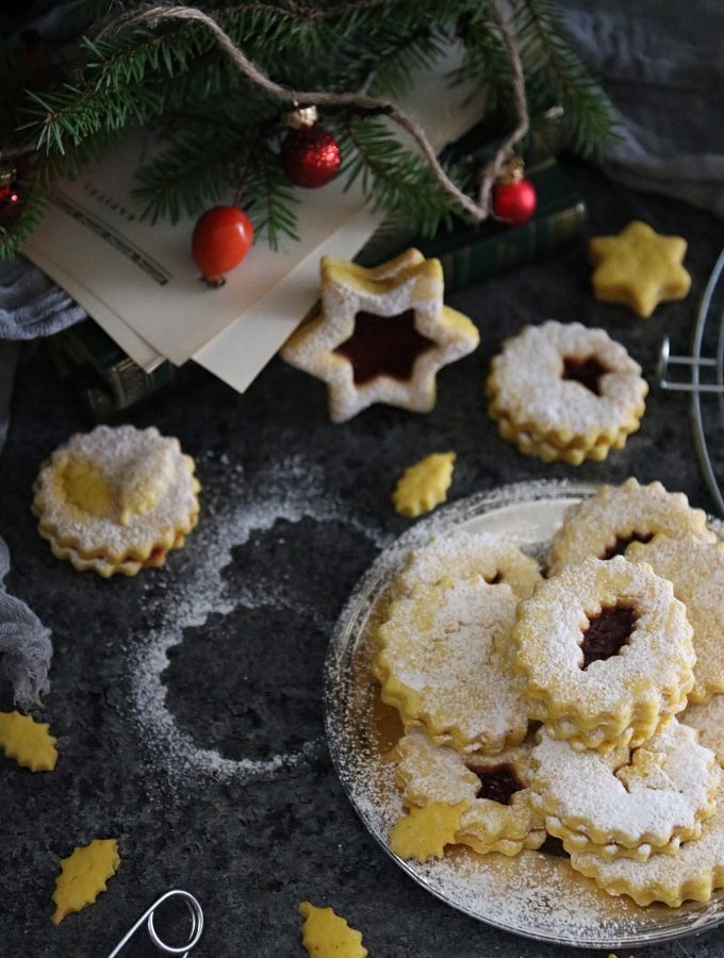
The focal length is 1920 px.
the star-shaped cookie at (381, 334) grasp width: 0.06 m
the round cookie with jam center at (604, 654) width across: 0.05 m
camera-to-leaf-shaped cookie at (84, 876) distance: 0.57 m
the leaf-shaped cookie at (84, 876) len: 0.03 m
the star-shaped cookie at (381, 334) z-depth: 0.64 m
